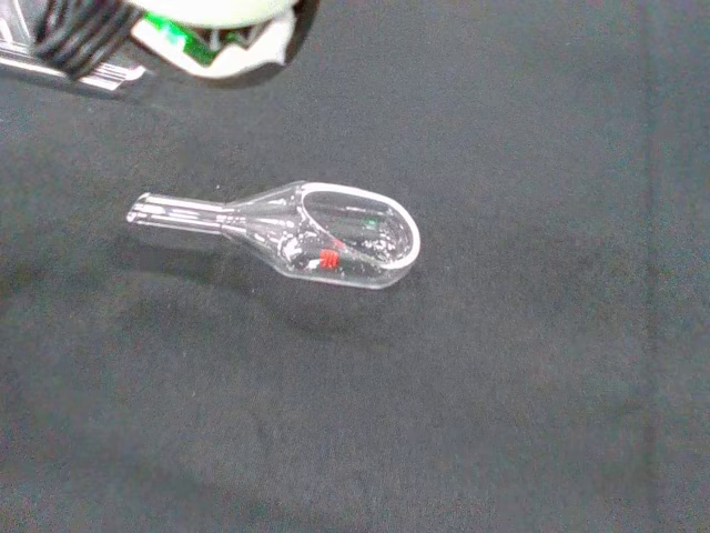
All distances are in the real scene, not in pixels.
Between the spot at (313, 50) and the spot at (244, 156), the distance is 0.08 meters.
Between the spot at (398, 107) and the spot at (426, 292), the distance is 0.10 meters.
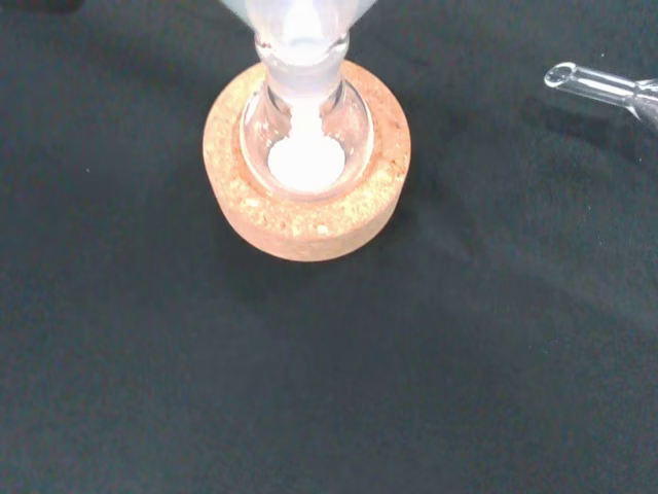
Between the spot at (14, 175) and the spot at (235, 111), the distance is 0.10 meters.
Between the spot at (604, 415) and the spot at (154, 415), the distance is 0.17 meters.
